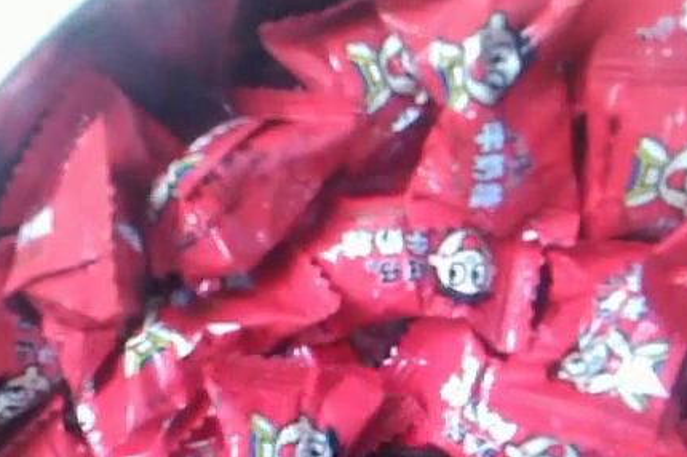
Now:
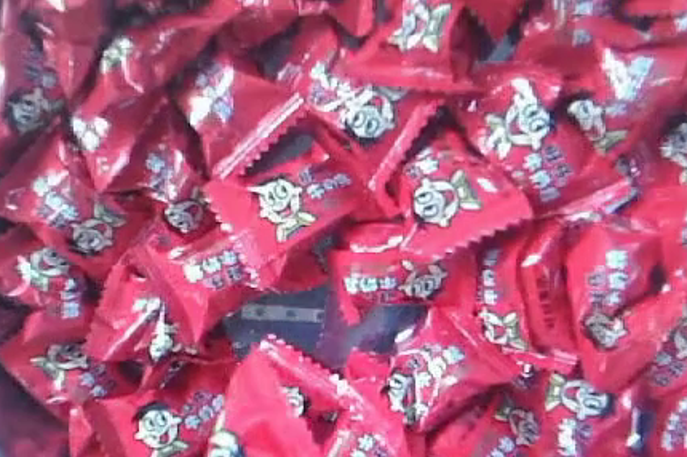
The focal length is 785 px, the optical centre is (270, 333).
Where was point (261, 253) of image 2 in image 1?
out of view
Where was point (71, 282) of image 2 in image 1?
out of view
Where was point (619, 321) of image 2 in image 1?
out of view
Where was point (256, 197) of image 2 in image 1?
out of view
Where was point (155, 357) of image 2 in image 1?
out of view
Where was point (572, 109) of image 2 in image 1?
out of view
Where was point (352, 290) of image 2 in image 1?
out of view
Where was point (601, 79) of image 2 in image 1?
out of view
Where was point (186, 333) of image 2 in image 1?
out of view
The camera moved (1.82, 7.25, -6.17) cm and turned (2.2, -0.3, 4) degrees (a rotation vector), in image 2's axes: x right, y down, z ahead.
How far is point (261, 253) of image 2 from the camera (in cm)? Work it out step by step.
In image 1: out of view, so can't triangulate
Estimated depth ~ 19.4 cm
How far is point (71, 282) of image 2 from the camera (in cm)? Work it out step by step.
In image 1: out of view, so can't triangulate
Estimated depth ~ 20.7 cm
